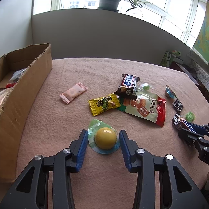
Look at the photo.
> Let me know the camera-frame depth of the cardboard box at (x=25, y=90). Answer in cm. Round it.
The distance between the lens and the cardboard box at (x=25, y=90) is 10 centimetres.
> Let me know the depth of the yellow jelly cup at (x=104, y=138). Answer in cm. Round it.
The distance between the lens and the yellow jelly cup at (x=104, y=138) is 11 centimetres.
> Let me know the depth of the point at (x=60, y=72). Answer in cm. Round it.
The distance between the lens and the point at (x=60, y=72) is 19 centimetres.
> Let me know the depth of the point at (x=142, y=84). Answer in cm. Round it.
The distance between the lens and the point at (x=142, y=84) is 20 centimetres.
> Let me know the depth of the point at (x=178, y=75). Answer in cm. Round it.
The distance between the lens and the point at (x=178, y=75) is 33 centimetres.
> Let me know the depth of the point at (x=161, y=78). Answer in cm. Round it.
The distance between the lens and the point at (x=161, y=78) is 26 centimetres.
